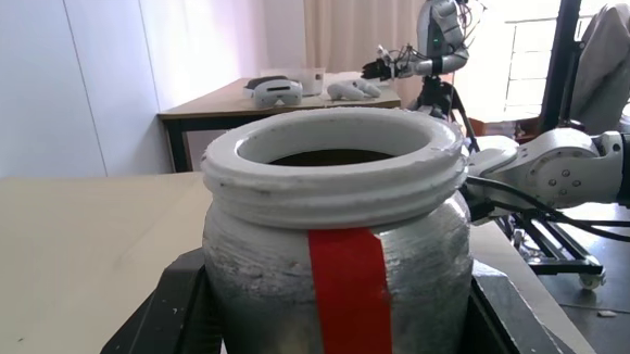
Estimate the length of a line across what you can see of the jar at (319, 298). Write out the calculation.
Real span: about 4.2 cm
Edges: (215, 300), (467, 297)
Span in pixels = sqrt((467 - 215)^2 + (300 - 297)^2) = 252 px
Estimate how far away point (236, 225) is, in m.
0.066
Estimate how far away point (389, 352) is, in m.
0.064
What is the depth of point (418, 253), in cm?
6.1
